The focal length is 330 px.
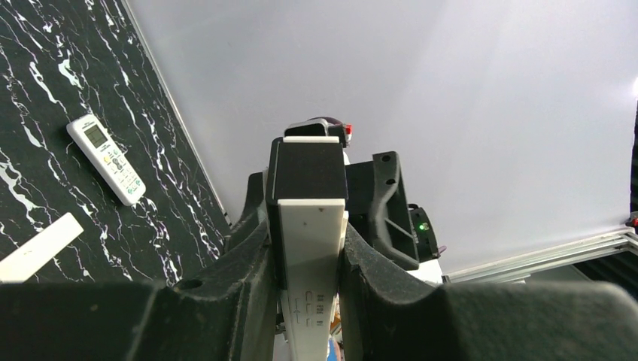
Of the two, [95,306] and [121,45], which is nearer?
[95,306]

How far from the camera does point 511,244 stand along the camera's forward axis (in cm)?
83.3

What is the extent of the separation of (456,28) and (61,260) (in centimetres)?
77.3

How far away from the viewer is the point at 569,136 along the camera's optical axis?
2.392 ft

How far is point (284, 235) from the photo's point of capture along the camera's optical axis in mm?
97

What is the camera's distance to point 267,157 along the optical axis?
2.609 ft

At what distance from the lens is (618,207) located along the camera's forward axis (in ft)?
2.568

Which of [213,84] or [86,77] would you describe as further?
[213,84]

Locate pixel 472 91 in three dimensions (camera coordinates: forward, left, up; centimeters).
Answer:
(71.0, -34.9, 20.3)

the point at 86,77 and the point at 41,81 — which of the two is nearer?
the point at 41,81

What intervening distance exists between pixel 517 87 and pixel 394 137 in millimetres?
281

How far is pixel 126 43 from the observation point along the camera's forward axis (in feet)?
1.982

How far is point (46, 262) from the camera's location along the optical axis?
0.339m

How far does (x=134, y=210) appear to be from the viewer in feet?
1.607

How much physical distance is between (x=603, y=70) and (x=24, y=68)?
100.5 centimetres

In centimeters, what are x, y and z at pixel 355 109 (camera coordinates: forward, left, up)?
(74.3, -9.7, 16.9)

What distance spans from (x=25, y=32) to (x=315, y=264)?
1.679 ft
